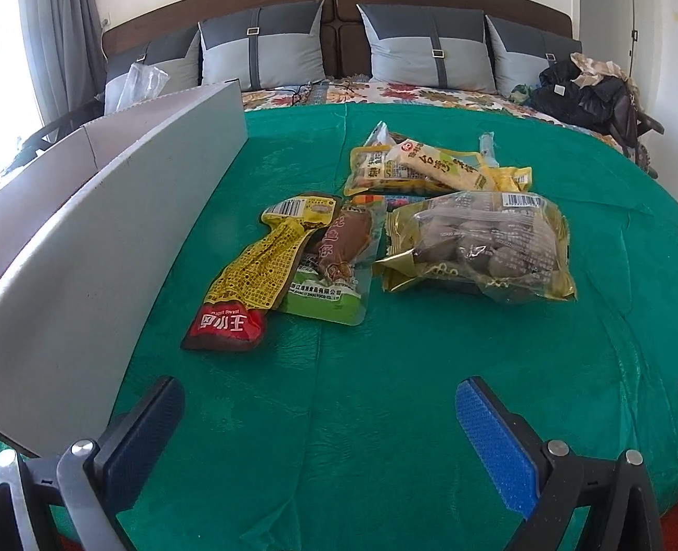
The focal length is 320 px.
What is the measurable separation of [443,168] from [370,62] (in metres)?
1.25

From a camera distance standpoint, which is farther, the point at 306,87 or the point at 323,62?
the point at 323,62

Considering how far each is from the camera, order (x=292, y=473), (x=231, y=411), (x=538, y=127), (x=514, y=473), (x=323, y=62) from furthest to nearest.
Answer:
(x=323, y=62)
(x=538, y=127)
(x=231, y=411)
(x=292, y=473)
(x=514, y=473)

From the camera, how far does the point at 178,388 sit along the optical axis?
3.89 inches

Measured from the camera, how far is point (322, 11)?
3.446 ft

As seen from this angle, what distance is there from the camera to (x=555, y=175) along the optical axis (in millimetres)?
345

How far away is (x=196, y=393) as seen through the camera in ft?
0.50

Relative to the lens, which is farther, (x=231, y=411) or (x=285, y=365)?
(x=285, y=365)

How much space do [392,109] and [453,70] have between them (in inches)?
32.85

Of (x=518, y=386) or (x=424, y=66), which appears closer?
(x=518, y=386)

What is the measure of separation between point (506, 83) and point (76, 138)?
4.962 feet

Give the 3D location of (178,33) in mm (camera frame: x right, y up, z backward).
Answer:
(-723, 1151, -1037)

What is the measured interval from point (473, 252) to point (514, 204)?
0.170 feet

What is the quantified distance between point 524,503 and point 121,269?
22.0 centimetres

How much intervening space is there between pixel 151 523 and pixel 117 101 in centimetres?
166.2

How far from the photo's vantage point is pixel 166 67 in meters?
1.05

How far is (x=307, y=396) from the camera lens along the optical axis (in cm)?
15.3

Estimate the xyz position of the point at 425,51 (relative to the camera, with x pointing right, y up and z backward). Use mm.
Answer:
(365, 913, -1037)

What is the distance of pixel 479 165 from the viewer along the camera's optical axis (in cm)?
30.1

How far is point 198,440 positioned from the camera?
0.439 feet

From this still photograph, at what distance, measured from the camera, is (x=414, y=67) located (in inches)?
42.14

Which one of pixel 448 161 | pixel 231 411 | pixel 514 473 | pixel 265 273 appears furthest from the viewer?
pixel 448 161

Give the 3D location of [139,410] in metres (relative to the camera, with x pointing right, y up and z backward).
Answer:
(-0.059, -0.041, -0.076)
